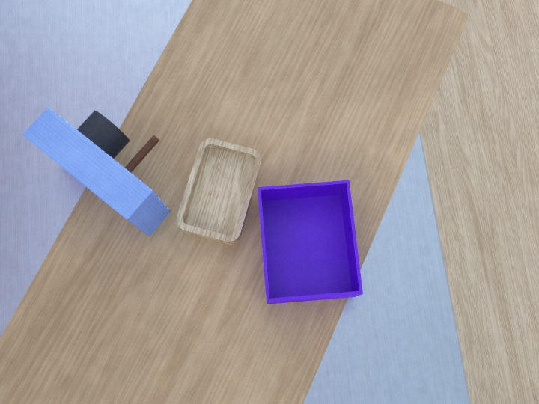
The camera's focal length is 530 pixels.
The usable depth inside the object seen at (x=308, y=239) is 4 centimeters.
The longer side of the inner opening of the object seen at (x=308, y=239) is 8 centimeters.
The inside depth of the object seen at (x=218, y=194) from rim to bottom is 1 centimeter.
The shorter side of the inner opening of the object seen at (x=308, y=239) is 7 centimeters.
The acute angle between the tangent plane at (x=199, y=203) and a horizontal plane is 0°.
